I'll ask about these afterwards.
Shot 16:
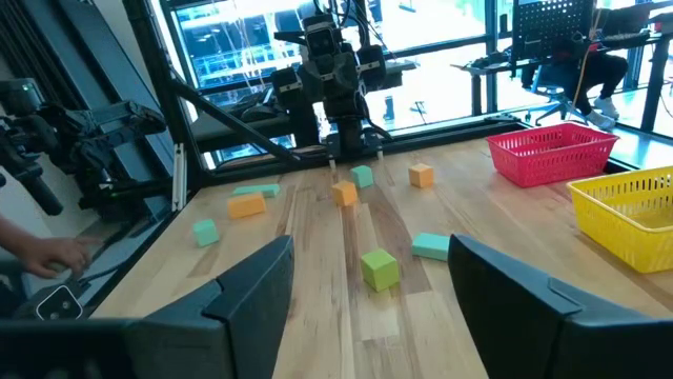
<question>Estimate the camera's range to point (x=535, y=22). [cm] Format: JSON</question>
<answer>{"result_cm": 220.3}</answer>
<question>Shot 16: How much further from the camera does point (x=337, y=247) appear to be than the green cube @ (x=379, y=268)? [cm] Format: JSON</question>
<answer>{"result_cm": 10.1}</answer>
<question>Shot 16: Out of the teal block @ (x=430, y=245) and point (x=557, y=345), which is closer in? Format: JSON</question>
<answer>{"result": "point (x=557, y=345)"}</answer>
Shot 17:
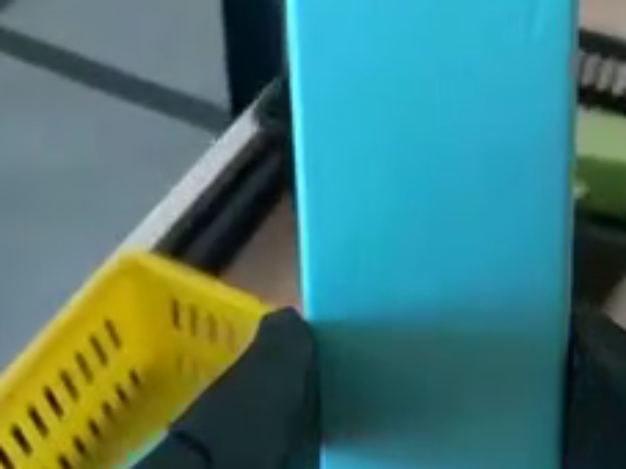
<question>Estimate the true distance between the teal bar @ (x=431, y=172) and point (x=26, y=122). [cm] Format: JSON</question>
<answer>{"result_cm": 174.5}</answer>
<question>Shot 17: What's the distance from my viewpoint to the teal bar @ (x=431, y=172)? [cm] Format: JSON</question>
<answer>{"result_cm": 9.3}</answer>
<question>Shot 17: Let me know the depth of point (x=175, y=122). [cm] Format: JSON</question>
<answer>{"result_cm": 171.2}</answer>
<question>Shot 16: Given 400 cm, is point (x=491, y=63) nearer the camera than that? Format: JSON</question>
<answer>{"result": true}</answer>
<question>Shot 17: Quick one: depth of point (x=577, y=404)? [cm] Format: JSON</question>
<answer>{"result_cm": 9.1}</answer>
